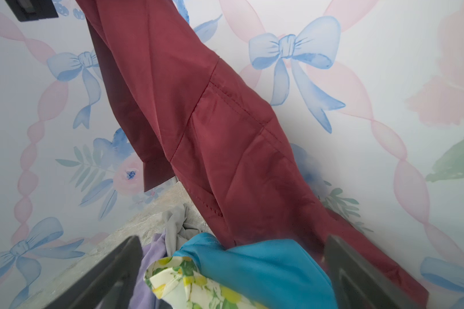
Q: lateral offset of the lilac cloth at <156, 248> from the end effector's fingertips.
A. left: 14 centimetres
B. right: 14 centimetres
A. left: 14 centimetres
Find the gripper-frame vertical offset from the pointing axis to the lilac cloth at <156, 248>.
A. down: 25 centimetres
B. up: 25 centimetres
A. down: 25 centimetres
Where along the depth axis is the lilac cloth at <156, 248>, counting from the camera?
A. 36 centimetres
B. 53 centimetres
A. 36 centimetres
